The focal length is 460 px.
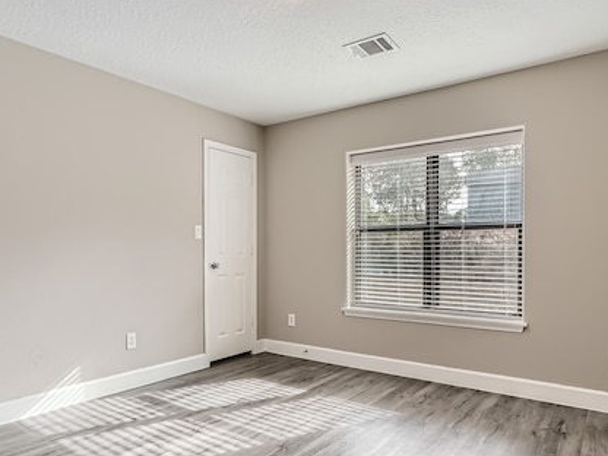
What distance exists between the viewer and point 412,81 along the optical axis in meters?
3.84

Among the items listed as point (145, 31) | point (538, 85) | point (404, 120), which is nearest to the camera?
point (145, 31)

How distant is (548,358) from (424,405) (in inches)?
38.6

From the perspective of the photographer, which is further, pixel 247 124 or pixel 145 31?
pixel 247 124

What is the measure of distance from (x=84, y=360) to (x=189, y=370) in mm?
1034

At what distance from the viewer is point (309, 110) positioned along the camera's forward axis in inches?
181

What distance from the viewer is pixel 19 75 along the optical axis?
3049 mm

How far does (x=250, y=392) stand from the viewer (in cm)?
360

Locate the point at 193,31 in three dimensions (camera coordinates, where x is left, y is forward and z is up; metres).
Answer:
(0.70, 2.93, 1.24)

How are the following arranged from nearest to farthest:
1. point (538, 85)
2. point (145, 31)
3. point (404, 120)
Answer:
1. point (145, 31)
2. point (538, 85)
3. point (404, 120)

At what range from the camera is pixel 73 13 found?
2.70 metres

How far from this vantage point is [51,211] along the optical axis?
3.20 metres

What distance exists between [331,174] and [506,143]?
162cm

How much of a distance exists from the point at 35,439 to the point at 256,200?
3.01 m

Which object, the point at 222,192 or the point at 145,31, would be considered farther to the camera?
the point at 222,192

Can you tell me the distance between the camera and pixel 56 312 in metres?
3.19

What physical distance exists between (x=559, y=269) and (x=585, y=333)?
47 cm

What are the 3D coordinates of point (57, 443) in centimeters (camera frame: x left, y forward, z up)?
(144, 261, -126)

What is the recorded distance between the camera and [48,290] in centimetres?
316

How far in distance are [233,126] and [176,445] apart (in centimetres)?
314

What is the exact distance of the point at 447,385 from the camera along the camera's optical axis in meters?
3.79

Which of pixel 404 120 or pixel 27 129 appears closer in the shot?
pixel 27 129

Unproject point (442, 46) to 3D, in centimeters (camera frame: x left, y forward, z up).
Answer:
(-93, 319, 122)
